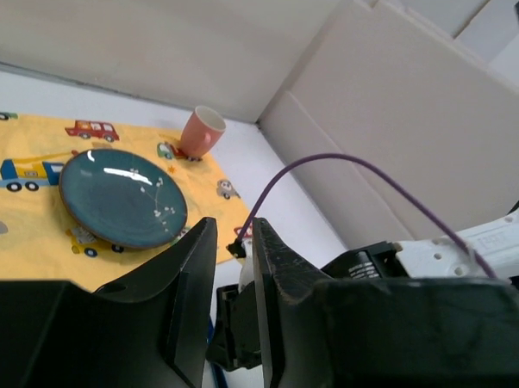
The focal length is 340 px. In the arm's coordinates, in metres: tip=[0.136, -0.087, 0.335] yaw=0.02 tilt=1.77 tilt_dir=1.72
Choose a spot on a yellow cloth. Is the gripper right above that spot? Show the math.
Yellow cloth: pixel (39, 248)
Spot straight below the gripper: below the image
Gap right in the image: about -0.100 m
Gap up in the image: about 0.189 m
Image right, in the arm's axes = (cos(yaw), sin(yaw)) = (cos(0.02), sin(0.02)) = (1.000, 0.020)
Image up, in the arm's axes = (-sin(yaw), cos(yaw)) = (-0.020, 1.000)
Move = gap right * image right + gap up * image up = -0.100 * (1.000, 0.020) + 0.189 * (-0.020, 1.000) = (-0.104, 0.187) m
New position = tip + move = (0.136, -0.087) + (-0.104, 0.187) = (0.032, 0.100) m
Length of the move = sqrt((-0.104)^2 + 0.187^2) = 0.214 m
Lined up (within 0.02 m)? 0.214 >= 0.02, so no
